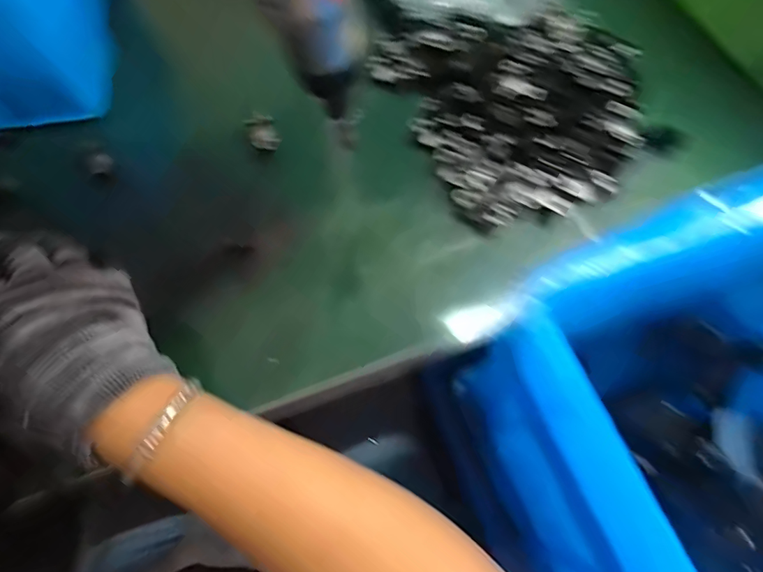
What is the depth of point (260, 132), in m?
0.432
